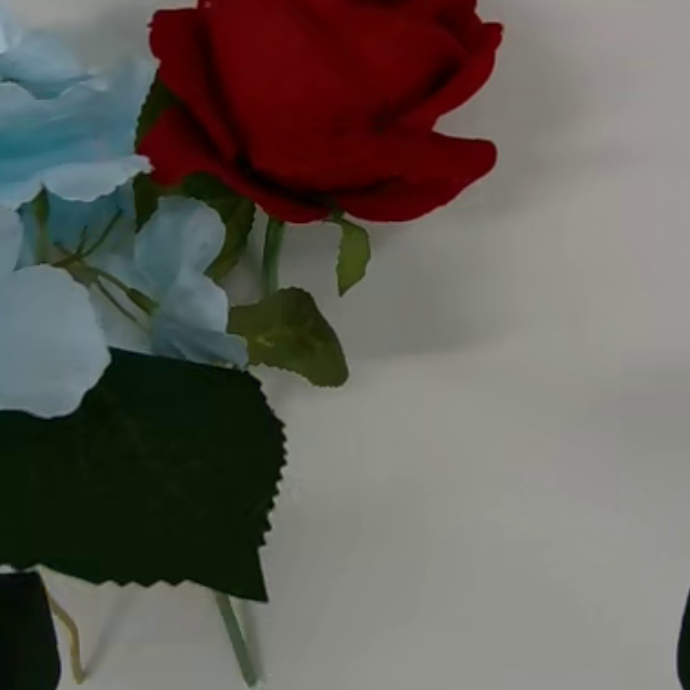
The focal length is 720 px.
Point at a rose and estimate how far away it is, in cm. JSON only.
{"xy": [304, 62], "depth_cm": 14.9}
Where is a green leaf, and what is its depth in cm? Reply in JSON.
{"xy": [149, 469], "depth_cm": 13.4}
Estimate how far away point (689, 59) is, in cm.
19.2
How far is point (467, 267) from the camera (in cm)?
22.5
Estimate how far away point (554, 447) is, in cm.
24.2
